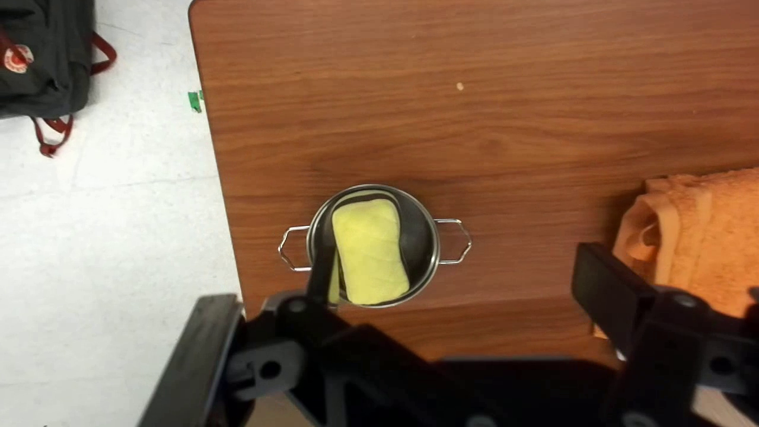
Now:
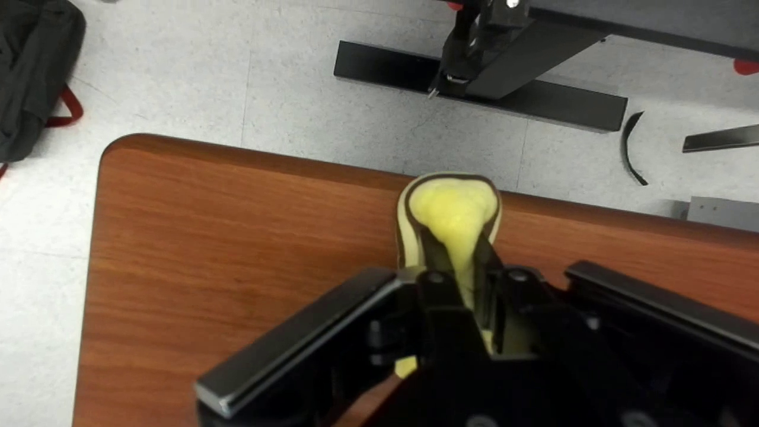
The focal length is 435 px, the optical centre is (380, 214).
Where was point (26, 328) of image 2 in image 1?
[136, 248]
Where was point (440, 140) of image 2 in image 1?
out of view
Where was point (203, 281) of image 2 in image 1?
[275, 79]
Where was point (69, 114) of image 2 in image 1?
[105, 57]
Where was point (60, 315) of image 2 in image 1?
[157, 231]
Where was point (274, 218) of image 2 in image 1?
[308, 24]
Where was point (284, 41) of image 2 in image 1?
out of view
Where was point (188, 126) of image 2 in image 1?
hidden
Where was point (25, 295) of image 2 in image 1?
[126, 222]
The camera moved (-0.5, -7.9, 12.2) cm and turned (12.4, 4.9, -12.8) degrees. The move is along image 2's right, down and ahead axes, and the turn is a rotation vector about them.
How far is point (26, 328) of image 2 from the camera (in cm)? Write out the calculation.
Same point in image 1: (136, 248)
Lens distortion: small
With the camera's turn undone = (136, 248) rotated by (-12.4, -4.9, 12.8) degrees = (64, 284)
Disparity in y = 284 - 328 = -44 px
Pixels from centre = 284 - 214 = 70 px
Depth = (focal length × move down - pixels from centre × move ahead) / disparity = (435 × (-7.9) - 70 × 12.2) / (-44) = (-3436.5 - 854) / (-44) = -4290.5 / (-44) = 97.5 cm
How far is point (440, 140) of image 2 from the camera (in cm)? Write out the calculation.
Same point in image 1: out of view, so can't triangulate
Depth by eye ≈ 92.9 cm
